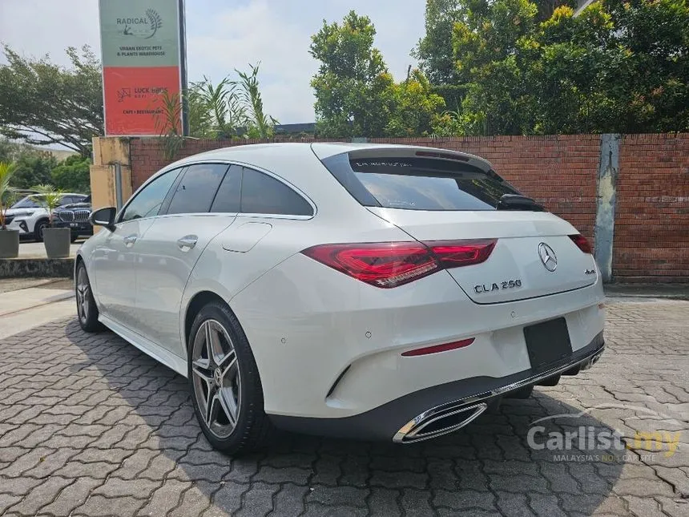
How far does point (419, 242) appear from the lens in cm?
202

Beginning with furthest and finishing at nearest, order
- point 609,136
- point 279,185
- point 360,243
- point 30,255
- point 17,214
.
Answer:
point 17,214
point 30,255
point 609,136
point 279,185
point 360,243

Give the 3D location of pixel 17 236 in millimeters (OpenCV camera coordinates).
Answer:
(-5899, -404, 9195)

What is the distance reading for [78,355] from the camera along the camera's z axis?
427 cm

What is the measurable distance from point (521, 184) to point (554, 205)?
56 cm

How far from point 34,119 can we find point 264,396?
32361 mm

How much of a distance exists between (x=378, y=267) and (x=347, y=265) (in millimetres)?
125

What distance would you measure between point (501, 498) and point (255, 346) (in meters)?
1.23

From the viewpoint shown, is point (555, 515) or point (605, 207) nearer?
point (555, 515)

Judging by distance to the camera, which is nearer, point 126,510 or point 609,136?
point 126,510

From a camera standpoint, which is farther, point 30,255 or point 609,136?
point 30,255

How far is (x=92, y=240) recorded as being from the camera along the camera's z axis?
4.63 metres

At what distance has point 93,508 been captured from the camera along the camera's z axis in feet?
6.95

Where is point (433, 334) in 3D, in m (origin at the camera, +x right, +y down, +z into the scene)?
(0.34, 0.29, 1.94)

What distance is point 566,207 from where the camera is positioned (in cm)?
748

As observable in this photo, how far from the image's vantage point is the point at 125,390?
136 inches

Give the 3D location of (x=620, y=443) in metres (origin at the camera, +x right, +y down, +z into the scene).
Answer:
(1.44, 0.97, 2.66)

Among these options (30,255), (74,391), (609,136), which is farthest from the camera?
(30,255)

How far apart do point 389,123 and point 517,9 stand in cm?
687

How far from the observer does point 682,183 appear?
7.33 meters

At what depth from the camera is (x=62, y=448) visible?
2.64m

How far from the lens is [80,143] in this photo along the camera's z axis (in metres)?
30.5

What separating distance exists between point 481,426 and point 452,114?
39.2ft
